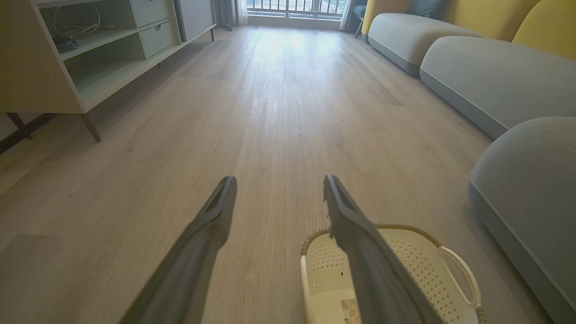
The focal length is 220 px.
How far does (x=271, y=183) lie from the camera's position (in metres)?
0.769

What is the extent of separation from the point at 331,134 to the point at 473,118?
2.595 feet

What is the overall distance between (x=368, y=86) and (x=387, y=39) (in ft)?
2.923

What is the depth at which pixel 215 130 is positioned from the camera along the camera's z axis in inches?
40.04

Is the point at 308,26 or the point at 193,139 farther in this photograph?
the point at 308,26

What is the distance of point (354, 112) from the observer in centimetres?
121.9

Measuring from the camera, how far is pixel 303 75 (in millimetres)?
1662

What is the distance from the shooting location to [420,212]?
27.28 inches

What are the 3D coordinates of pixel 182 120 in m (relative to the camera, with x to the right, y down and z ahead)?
(-0.507, -0.176, 1.084)

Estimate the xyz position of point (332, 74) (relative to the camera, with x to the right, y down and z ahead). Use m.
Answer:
(0.372, -0.645, 1.722)

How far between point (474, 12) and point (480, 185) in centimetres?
195.2

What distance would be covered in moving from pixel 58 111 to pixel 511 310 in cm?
150.6

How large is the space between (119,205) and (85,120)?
447 mm

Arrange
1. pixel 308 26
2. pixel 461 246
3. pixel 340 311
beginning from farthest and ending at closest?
pixel 308 26, pixel 461 246, pixel 340 311

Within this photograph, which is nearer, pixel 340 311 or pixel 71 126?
pixel 340 311

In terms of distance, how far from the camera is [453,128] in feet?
3.691

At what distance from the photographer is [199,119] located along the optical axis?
1.090 metres

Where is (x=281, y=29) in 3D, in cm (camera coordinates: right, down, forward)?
(-5.0, -184.1, 315.8)

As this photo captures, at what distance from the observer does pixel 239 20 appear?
304.3cm

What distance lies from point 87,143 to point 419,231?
123.4 cm

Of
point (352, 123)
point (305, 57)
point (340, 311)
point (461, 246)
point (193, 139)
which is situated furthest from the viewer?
point (305, 57)

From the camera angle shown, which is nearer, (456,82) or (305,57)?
(456,82)

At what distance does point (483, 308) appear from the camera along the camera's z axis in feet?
1.568
